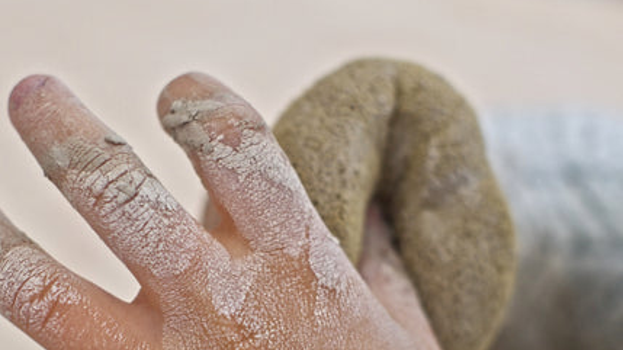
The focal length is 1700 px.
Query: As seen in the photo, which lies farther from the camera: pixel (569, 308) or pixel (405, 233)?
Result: Out of pixel (569, 308) and pixel (405, 233), the one further from the camera is pixel (569, 308).
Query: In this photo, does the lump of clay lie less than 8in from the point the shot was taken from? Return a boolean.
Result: False
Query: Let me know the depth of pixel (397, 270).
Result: The camera is separated from pixel (397, 270) by 11.6in.
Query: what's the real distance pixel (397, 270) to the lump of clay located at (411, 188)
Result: Pixel (397, 270) and the lump of clay located at (411, 188) sit about 0.6in from each other.
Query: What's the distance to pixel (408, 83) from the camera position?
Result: The distance from the camera to pixel (408, 83) is 11.7in.
